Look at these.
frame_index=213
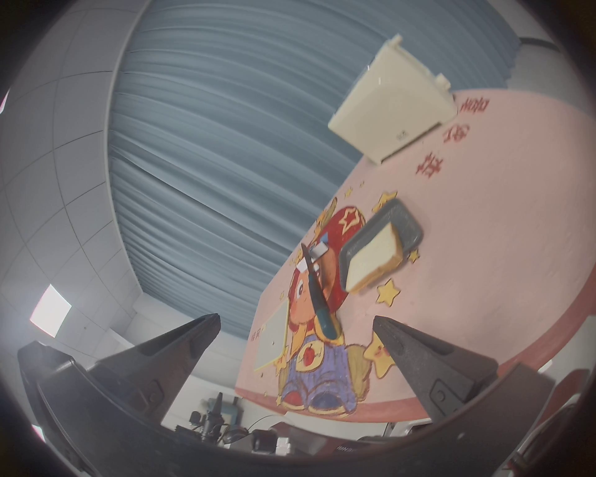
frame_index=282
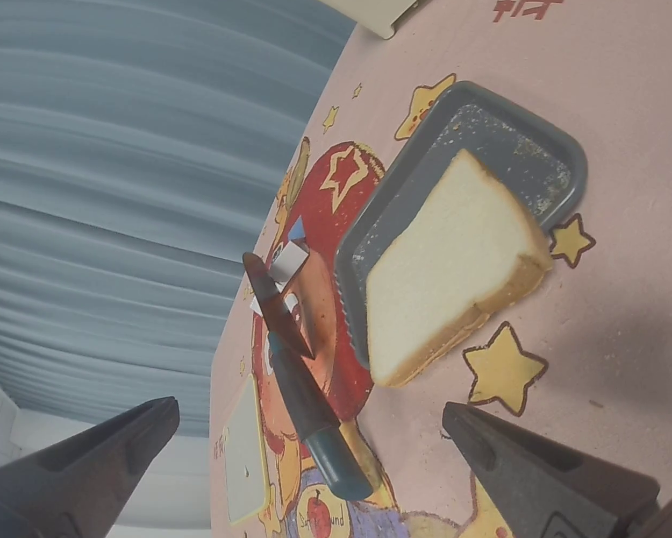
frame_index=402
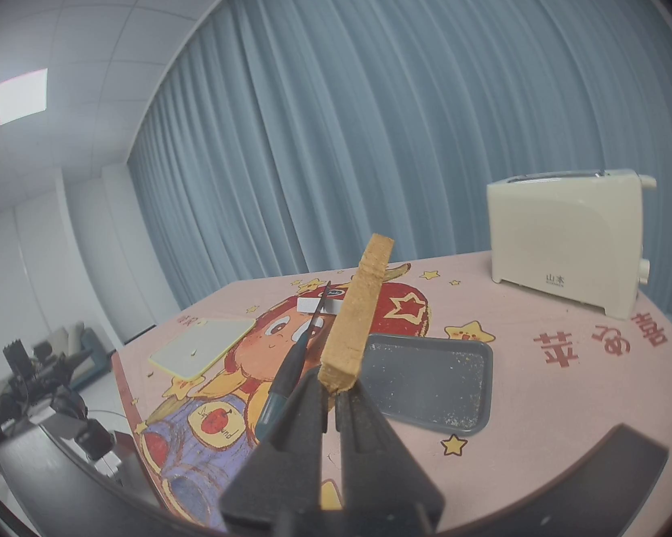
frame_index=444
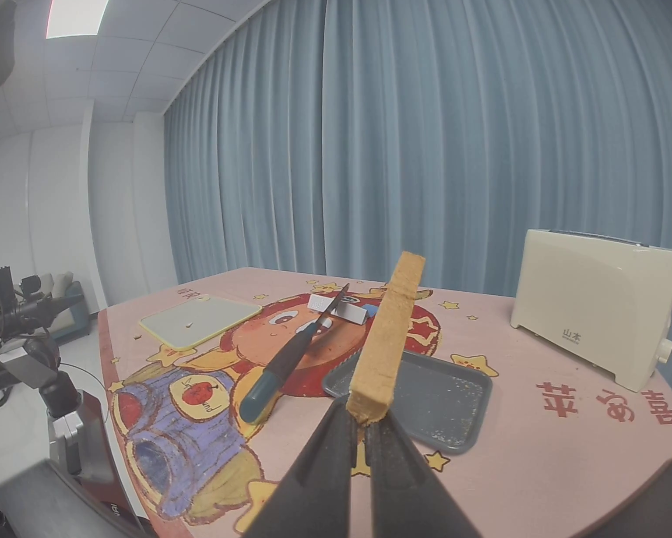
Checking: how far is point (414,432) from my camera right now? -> 150 mm
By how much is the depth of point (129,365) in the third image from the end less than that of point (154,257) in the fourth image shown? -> 1359 mm
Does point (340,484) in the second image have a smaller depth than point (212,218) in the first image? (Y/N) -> Y
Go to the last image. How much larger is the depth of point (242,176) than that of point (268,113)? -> 298 mm
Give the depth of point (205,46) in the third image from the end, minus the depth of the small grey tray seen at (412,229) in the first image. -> 432 mm
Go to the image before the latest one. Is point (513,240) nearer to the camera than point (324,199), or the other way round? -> point (513,240)
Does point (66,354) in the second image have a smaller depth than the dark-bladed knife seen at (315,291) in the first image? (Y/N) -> N
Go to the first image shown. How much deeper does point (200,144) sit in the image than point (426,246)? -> 755 mm
